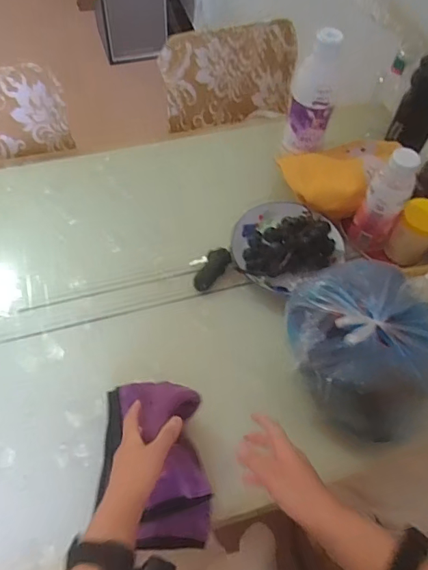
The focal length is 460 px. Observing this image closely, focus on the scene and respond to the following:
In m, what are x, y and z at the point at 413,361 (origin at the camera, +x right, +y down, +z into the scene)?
(0.239, 0.091, 0.545)

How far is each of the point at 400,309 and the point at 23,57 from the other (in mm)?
2345

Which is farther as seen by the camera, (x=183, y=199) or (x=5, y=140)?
(x=5, y=140)

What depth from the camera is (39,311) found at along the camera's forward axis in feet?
2.404

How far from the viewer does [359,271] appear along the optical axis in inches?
24.22

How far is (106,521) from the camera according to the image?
1.380ft

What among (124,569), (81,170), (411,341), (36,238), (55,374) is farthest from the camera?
(81,170)

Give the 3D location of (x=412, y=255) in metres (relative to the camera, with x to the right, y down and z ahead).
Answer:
(0.342, -0.050, 0.785)

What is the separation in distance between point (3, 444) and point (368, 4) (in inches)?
43.62

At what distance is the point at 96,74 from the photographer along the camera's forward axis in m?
2.332

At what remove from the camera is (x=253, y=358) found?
70.5 cm

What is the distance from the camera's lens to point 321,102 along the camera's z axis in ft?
2.571

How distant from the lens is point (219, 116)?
1.127 metres

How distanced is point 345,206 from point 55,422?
0.578 m

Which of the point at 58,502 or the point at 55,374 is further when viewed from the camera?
the point at 55,374

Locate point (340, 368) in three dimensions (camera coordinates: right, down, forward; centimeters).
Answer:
(15.6, 10.3, 56.3)

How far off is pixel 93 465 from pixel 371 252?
1.879 ft

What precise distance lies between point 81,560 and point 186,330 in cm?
38.3

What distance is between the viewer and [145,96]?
2.417 meters

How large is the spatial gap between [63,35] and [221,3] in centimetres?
80.9

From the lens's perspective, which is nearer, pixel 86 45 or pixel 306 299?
pixel 306 299

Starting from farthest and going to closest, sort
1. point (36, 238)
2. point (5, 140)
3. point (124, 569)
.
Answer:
1. point (5, 140)
2. point (36, 238)
3. point (124, 569)

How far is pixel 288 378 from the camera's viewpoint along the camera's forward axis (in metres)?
0.684
